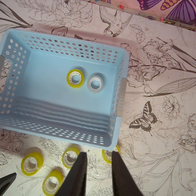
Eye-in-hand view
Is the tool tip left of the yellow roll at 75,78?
No
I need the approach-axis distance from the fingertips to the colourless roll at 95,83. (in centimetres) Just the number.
24.2
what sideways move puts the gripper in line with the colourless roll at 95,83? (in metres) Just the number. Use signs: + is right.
-0.014
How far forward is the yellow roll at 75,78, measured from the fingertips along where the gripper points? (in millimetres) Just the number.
249
